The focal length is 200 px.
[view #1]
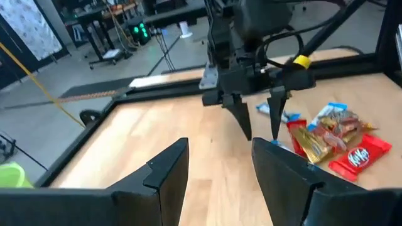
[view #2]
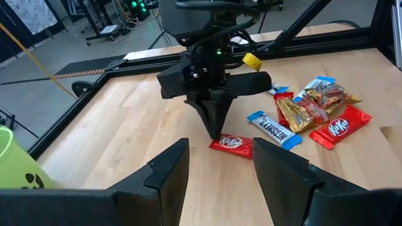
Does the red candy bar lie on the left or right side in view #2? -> Right.
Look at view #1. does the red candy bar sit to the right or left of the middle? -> Right.
